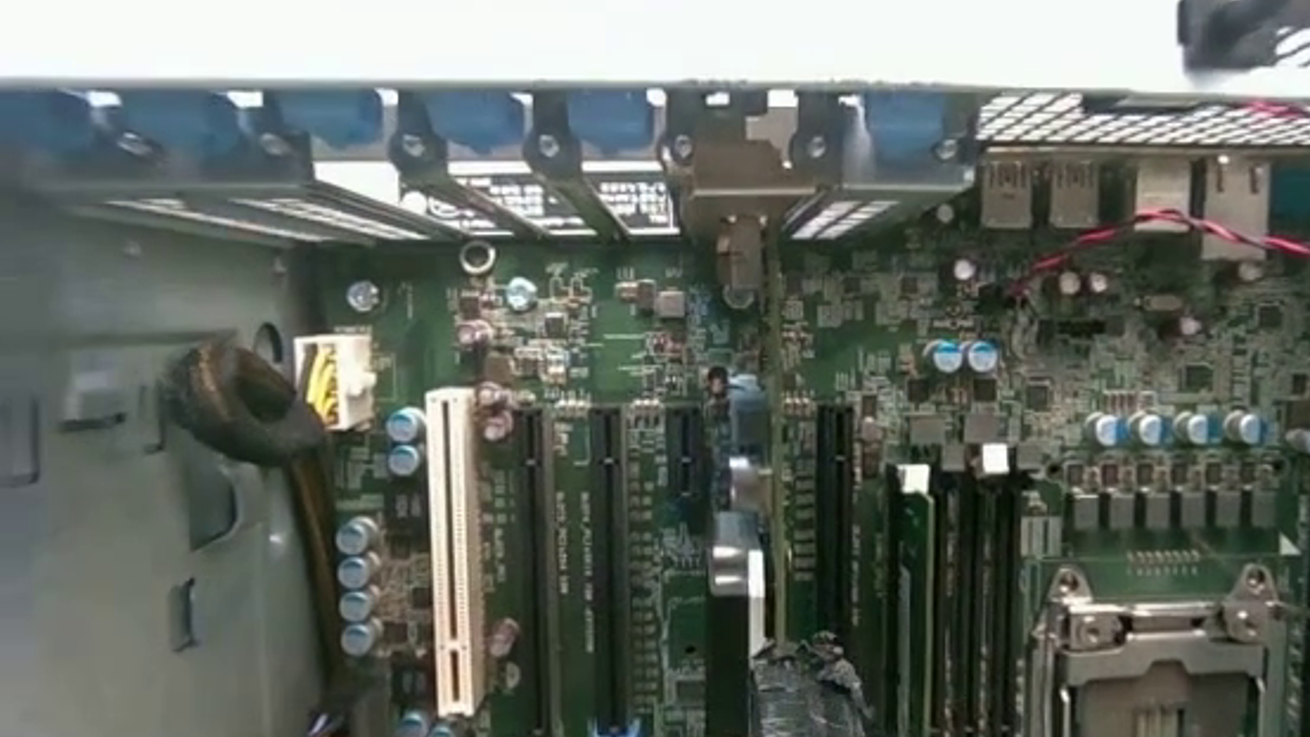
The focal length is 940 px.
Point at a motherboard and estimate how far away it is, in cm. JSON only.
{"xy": [1024, 456], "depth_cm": 24.3}
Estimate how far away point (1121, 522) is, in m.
0.259
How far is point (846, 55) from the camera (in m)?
0.102
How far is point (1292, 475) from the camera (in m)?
0.266
